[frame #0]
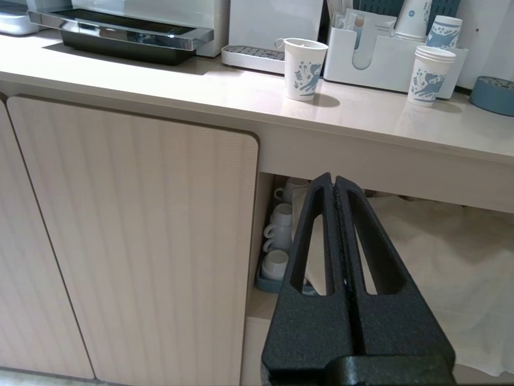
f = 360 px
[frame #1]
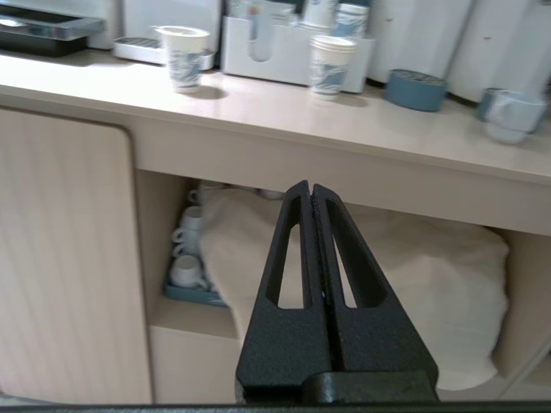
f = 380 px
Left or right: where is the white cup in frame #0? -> right
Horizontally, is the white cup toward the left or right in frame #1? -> left
